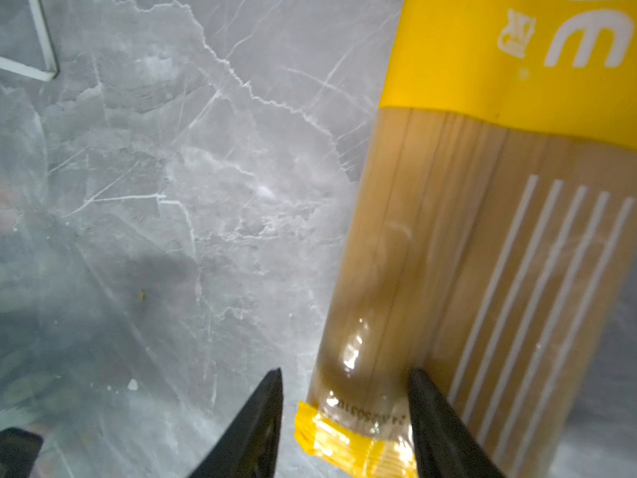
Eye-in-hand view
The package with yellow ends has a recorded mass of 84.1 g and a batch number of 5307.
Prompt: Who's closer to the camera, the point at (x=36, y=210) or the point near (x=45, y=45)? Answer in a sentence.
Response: The point near (x=45, y=45) is closer to the camera.

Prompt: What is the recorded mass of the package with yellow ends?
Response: 84.1 g

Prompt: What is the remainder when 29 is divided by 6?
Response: The remainder is 5.

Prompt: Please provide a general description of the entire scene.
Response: A long package with yellow ends and a tan middle section marked with pale stripes lies on a grey, marble-patterned surface. Two dark gripper fingers reach in from the bottom edge near one end of the package. Something transparent is visible along the left side, and part of a pale, angled object appears in the upper left corner.

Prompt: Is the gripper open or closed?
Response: It is open.

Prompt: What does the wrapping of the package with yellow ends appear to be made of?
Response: The wrapping appears to be made of thin, glossy plastic.

